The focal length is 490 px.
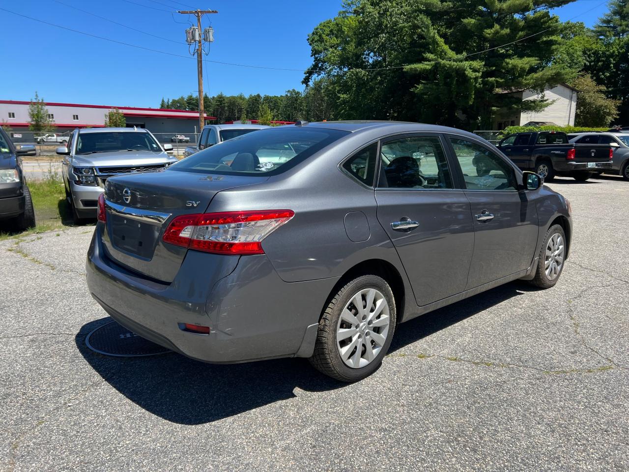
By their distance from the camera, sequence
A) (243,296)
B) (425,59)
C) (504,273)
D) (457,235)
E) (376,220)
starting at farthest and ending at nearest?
(425,59) → (504,273) → (457,235) → (376,220) → (243,296)

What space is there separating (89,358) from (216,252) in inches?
66.1

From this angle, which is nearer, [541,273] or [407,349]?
[407,349]

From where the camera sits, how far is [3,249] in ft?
22.9

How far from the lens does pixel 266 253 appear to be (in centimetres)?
265

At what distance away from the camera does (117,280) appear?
310 centimetres

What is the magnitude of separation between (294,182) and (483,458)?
5.88 feet

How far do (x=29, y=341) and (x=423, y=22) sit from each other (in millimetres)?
38072

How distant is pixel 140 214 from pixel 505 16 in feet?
129

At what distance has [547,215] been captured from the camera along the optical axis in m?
4.94

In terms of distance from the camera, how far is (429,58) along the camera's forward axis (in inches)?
1446

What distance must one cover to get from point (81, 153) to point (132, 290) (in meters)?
7.69

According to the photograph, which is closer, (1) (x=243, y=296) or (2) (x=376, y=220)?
(1) (x=243, y=296)

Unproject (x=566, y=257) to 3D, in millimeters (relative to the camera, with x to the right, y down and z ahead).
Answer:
(2831, 240, 5543)

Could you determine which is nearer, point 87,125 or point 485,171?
point 485,171

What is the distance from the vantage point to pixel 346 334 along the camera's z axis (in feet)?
10.2

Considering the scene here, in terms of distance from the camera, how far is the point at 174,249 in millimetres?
2746

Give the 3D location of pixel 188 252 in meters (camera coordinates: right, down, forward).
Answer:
(-0.68, 0.09, 2.68)

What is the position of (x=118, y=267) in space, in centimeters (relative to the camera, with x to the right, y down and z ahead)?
(-128, 20, 322)

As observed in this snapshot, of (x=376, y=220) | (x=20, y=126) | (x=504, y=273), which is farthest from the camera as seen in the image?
(x=20, y=126)

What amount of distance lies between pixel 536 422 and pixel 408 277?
3.82 ft

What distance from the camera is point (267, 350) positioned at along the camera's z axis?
2.80m

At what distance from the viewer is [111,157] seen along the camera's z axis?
29.5 ft
